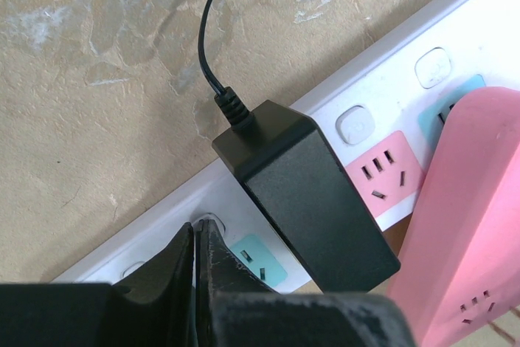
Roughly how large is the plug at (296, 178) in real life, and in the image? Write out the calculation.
Real span: about 7.5 cm
Edge pixels: (252, 119), (376, 285)
Span in pixels = sqrt((376 - 252)^2 + (285 - 119)^2) = 207 px
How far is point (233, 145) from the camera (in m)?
0.11
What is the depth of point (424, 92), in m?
0.14
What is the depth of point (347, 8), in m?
0.15
